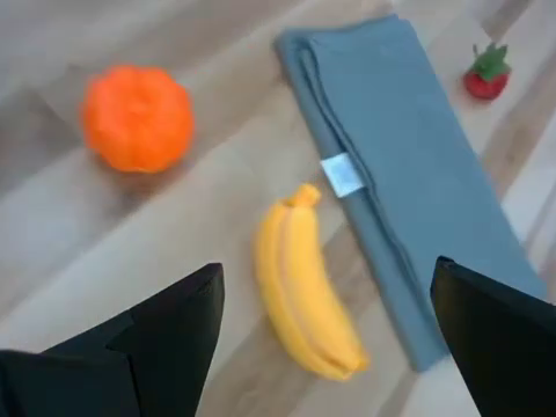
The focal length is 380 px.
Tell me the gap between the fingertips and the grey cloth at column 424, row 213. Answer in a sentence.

Distance is 0.169 meters.

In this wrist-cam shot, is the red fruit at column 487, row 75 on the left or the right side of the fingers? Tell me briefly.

Right for the red fruit at column 487, row 75.

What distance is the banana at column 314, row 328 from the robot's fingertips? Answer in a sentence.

The fingertips are 0.078 meters from the banana.

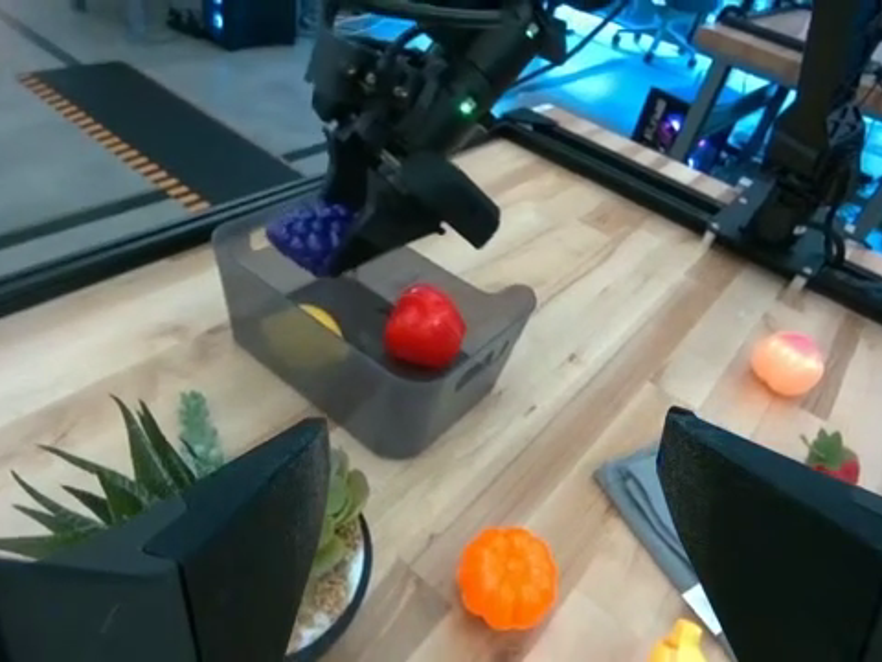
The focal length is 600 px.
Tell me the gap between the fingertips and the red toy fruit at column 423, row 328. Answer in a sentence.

Distance is 0.310 meters.

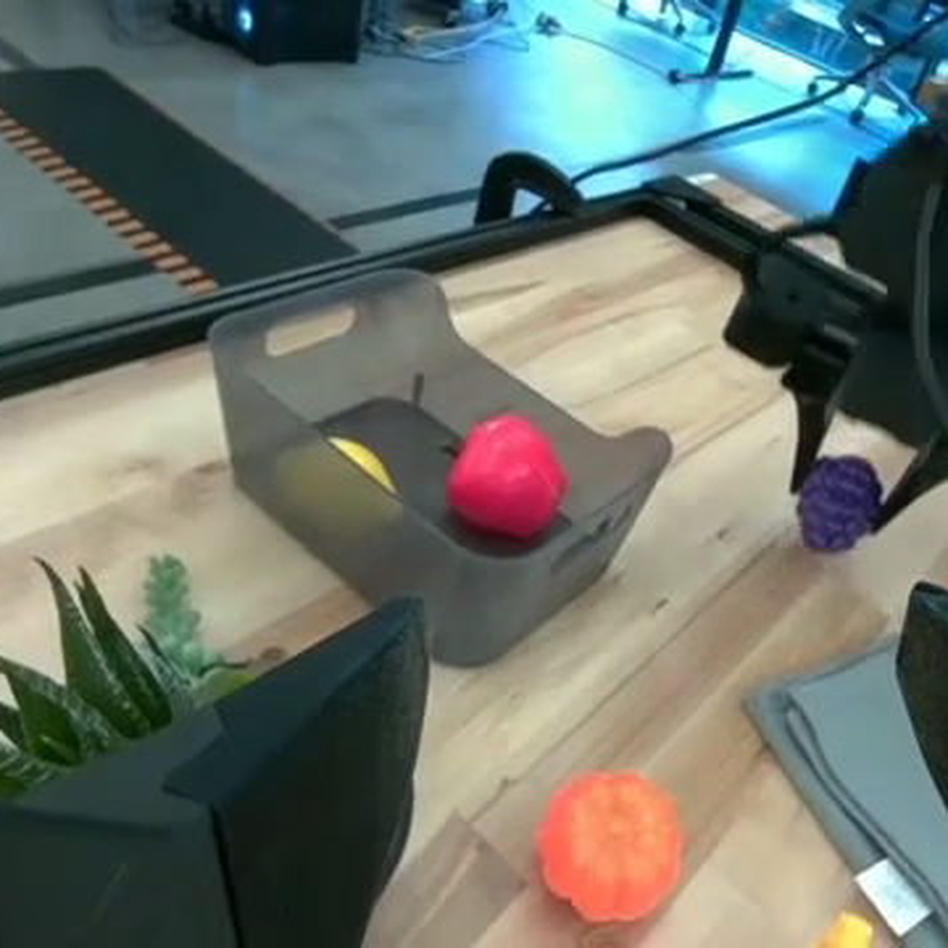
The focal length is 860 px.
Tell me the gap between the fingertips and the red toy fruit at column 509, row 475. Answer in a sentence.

Distance is 0.312 meters.

